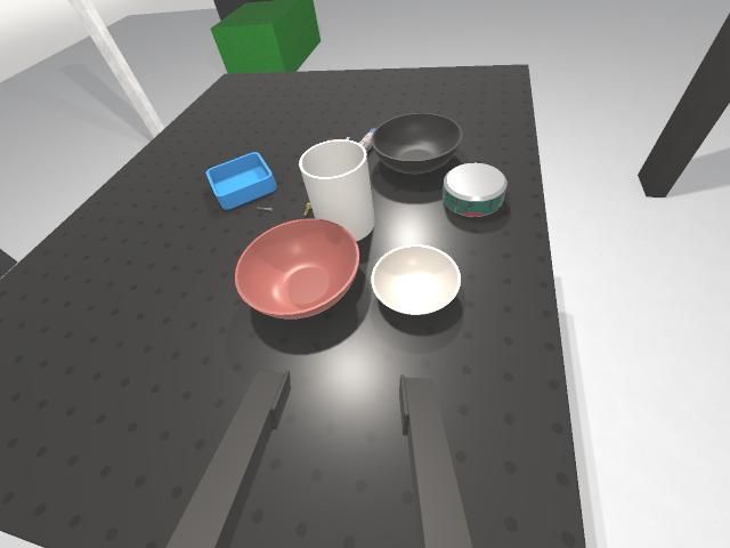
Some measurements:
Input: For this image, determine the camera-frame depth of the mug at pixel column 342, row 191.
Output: 418 millimeters
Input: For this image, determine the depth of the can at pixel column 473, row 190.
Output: 472 millimeters
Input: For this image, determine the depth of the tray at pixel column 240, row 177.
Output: 615 millimeters
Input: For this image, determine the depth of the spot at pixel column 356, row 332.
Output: 394 millimeters
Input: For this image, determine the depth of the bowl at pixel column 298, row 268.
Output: 460 millimeters
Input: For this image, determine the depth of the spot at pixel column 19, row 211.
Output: 2008 millimeters
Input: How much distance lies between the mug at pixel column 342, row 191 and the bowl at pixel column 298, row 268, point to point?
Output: 118 millimeters
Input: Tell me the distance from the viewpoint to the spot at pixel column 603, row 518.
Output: 846 millimeters
